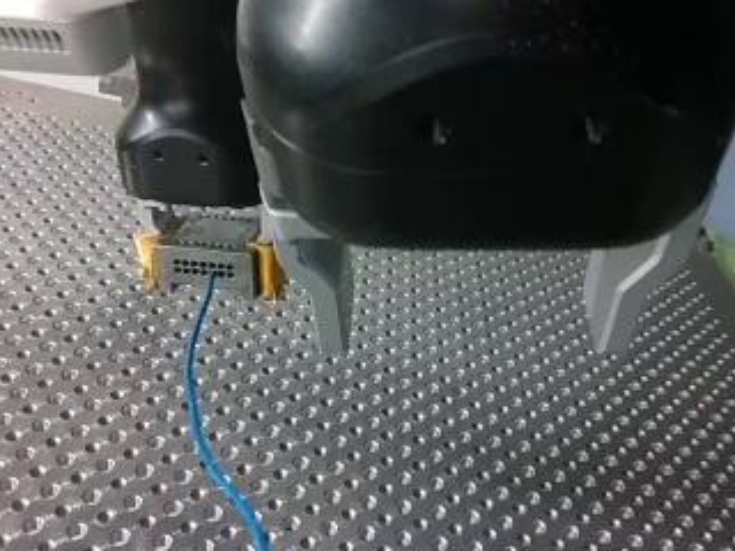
<question>What is the distance between the camera and point (664, 510)?</question>
<answer>Point (664, 510) sits about 423 millimeters away.</answer>
<question>how far apart point (485, 308) and point (184, 56)</question>
<answer>About 357 millimeters.</answer>
<question>the depth at point (184, 56)?</question>
<answer>The depth is 266 millimeters.</answer>
